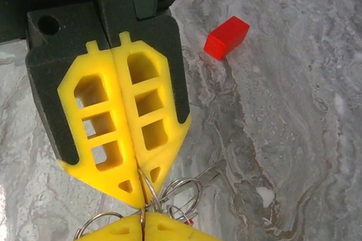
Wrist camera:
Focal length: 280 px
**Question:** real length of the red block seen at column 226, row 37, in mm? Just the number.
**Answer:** 67

